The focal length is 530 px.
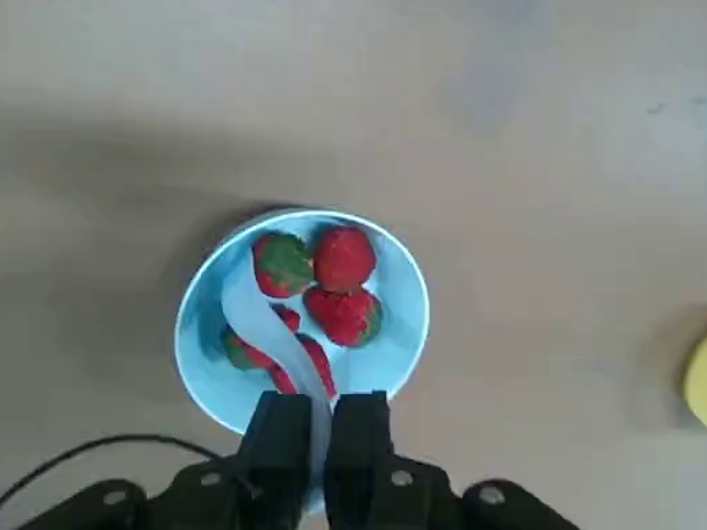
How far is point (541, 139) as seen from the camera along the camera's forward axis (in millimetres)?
302

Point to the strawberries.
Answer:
[341,260]

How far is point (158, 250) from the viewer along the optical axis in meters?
0.26

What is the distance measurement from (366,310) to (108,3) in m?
0.18

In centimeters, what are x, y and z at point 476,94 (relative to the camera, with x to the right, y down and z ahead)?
(6.6, -9.2, 28.0)

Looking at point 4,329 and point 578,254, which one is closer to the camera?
point 4,329

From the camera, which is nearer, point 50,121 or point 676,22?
point 50,121

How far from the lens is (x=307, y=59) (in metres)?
0.25

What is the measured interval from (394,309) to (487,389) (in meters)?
0.12

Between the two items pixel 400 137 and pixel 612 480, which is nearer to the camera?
pixel 400 137

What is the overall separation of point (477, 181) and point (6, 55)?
23.2 centimetres

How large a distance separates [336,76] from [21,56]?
0.13 metres

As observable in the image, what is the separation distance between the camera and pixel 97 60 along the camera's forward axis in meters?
0.22

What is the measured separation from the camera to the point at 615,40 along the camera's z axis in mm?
295

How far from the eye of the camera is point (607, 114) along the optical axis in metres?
0.31

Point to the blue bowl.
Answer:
[401, 336]

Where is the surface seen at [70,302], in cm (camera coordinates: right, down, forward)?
(-13.5, 1.8, 25.1)

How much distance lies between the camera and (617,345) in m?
0.38

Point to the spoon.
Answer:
[268, 336]

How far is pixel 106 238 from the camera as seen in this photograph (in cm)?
24.6
